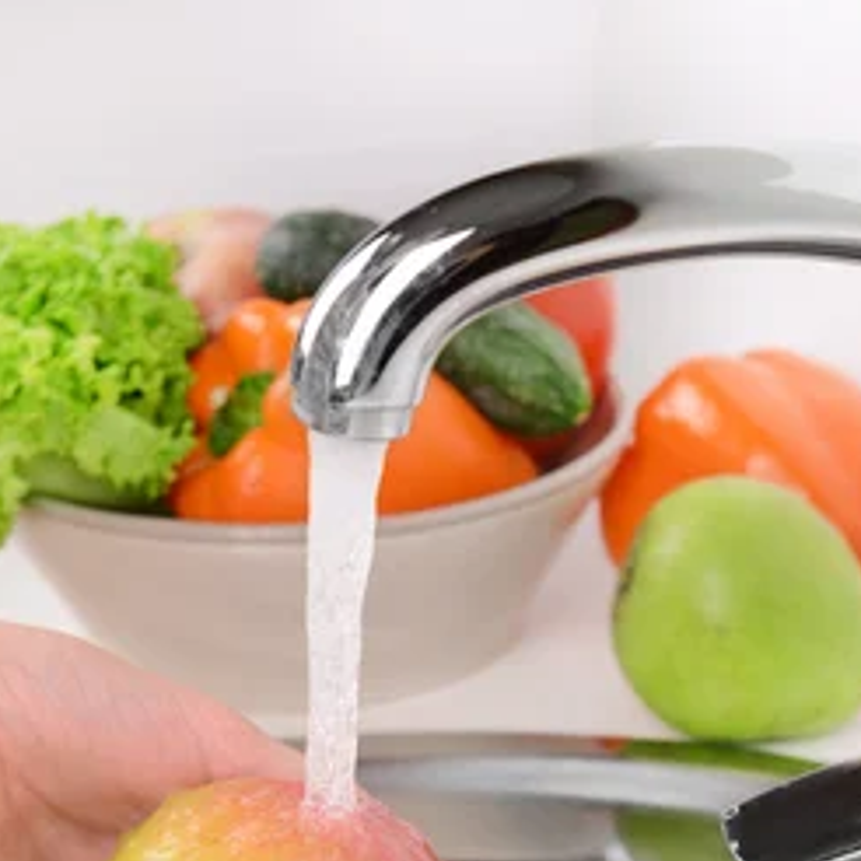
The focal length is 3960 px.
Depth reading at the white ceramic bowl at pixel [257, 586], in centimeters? 116.1 centimeters, roughly.
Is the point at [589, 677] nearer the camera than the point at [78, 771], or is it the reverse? I'd say the point at [78, 771].
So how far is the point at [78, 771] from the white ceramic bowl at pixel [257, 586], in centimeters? About 17.4 centimeters, straight-line.
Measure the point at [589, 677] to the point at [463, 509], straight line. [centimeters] Roughly 8.5 centimeters.
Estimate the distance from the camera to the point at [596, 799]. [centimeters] About 111.4 centimeters from the camera.
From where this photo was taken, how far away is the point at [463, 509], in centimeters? Looks like 115.5 centimeters.
